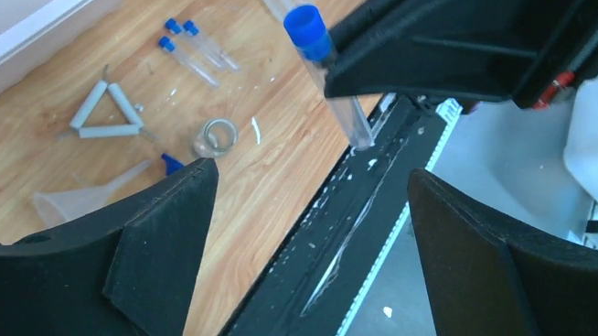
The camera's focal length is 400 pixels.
How far apart are the jaw tips and the funnel @ (x=60, y=207)? Use cm. Tell me briefly. -> Approximately 30.6 centimeters.
How far is the blue-capped tube @ (x=303, y=22) displaced sideways from the gripper fingers? Use cm. Tell me briefly. -> 0.3 centimeters to the left or so.
Compute the distance along the gripper's forward axis from the finger tips to the blue-capped tube @ (x=303, y=22). Use cm. Tell me briefly. -> Estimated 2.9 centimeters.
